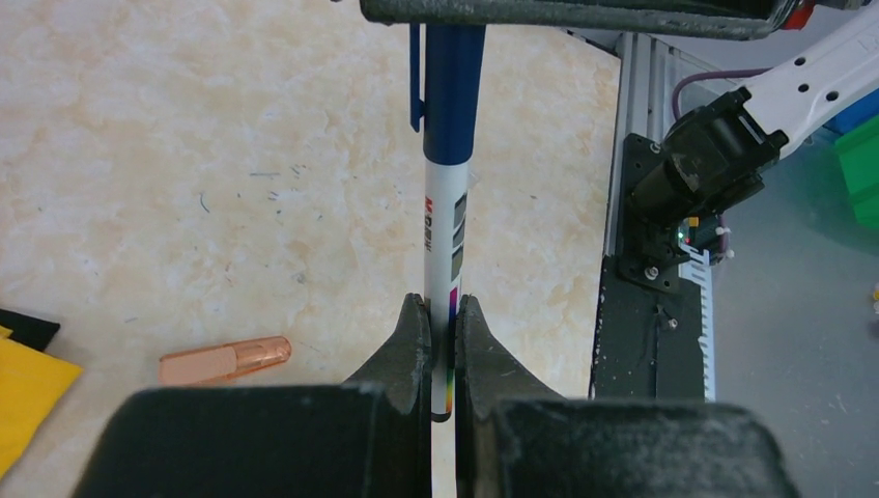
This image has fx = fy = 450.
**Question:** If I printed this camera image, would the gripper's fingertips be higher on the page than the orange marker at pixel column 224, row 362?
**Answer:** yes

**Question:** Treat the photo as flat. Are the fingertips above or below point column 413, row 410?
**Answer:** above

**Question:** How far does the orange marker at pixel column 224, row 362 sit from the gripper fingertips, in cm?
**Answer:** 23.0

